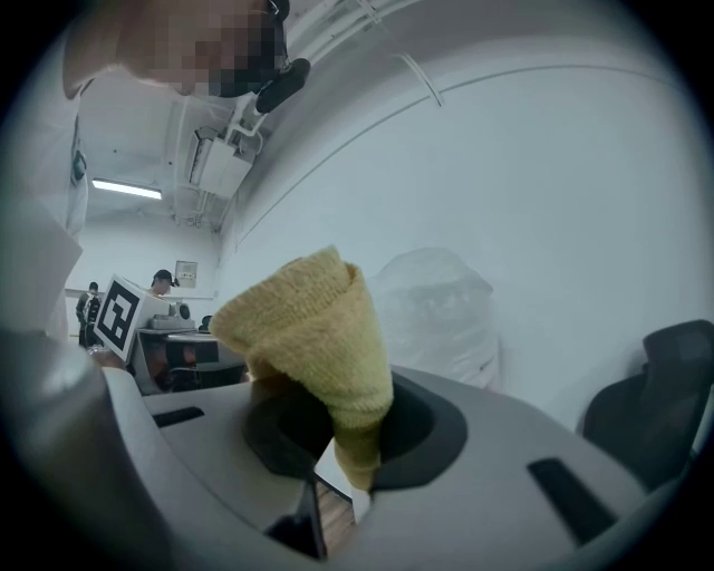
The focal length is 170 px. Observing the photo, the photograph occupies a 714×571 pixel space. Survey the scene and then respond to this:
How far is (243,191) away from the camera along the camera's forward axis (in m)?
2.002

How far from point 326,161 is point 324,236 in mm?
482

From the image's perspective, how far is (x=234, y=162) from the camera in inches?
52.16

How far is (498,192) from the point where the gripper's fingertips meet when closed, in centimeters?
56.2

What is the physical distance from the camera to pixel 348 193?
0.716 meters

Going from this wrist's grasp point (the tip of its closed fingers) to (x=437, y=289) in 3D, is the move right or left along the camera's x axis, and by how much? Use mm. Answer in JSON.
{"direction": "right", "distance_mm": 128}

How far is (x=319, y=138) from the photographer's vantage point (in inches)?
36.01

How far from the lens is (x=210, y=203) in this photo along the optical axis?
219.4 centimetres

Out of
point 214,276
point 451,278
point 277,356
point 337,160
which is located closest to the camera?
point 277,356

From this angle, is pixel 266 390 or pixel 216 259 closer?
pixel 266 390

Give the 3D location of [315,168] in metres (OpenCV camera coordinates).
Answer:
(-0.275, -0.708, 0.906)

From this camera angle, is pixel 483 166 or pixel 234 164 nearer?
pixel 483 166

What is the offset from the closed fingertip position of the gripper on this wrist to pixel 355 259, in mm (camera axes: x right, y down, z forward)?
(-12, -153, 568)

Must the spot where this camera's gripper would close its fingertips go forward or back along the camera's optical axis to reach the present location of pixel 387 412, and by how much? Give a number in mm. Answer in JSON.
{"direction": "back", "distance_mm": 30}

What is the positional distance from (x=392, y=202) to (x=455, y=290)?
45.9cm

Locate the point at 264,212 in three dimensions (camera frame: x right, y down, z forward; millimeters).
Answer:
(-863, -653, 1358)

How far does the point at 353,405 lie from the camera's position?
2.65 inches

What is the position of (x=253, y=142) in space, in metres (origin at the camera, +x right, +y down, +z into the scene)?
(-1.155, -1.549, 1.341)

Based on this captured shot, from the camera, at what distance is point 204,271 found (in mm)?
2911

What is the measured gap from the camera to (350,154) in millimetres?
724

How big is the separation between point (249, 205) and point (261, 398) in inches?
91.79

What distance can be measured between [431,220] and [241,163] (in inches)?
80.72

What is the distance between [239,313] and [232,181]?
2.459 m

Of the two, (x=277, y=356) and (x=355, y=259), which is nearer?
(x=277, y=356)

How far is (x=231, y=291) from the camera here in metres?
2.034

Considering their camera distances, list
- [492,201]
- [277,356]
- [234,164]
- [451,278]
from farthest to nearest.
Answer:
[234,164] > [492,201] > [451,278] > [277,356]
